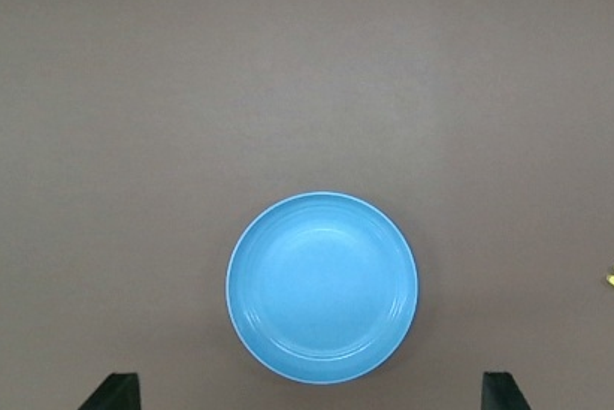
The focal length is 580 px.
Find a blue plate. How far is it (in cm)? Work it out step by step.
Position in the image: (323, 277)
Opposite edges: (227, 288), (417, 288)
Size in pixels = 417 − 227 = 190 px
Physical size ≈ 19.7 cm
Depth = focal length × physical size / size in pixels = 580 × 19.7 / 190 = 60.1 cm
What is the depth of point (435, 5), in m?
0.63
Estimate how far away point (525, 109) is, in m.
0.63
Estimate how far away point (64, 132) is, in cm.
62.4
